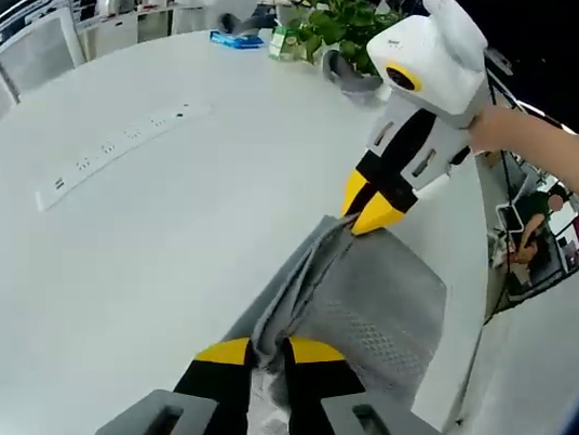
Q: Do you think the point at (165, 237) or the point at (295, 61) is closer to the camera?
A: Out of the point at (165, 237) and the point at (295, 61), closest to the camera is the point at (165, 237).
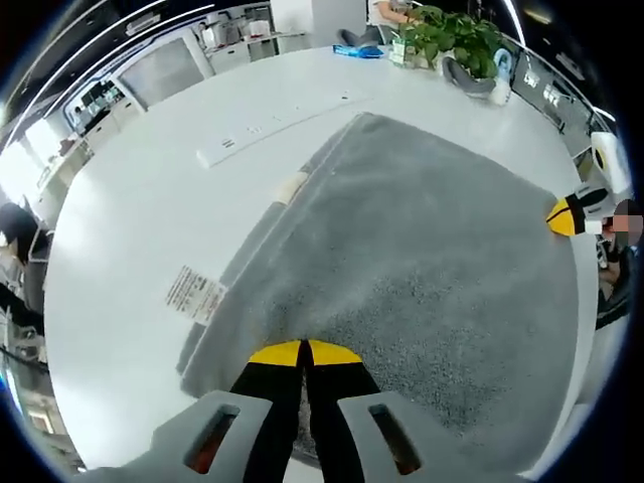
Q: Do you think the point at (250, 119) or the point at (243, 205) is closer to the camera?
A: Out of the point at (250, 119) and the point at (243, 205), closest to the camera is the point at (243, 205).
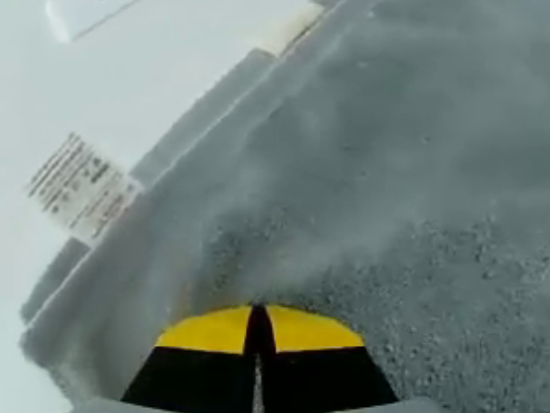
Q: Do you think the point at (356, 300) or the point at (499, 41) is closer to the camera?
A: Out of the point at (356, 300) and the point at (499, 41), closest to the camera is the point at (356, 300).
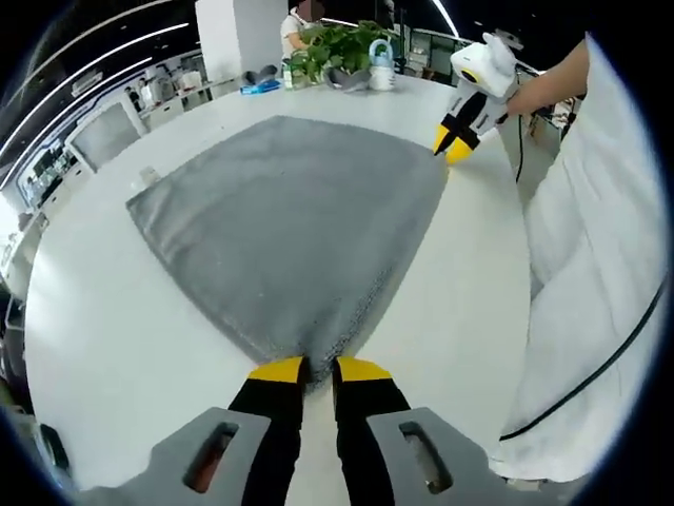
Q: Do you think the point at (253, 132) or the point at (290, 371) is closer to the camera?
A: Out of the point at (253, 132) and the point at (290, 371), closest to the camera is the point at (290, 371).
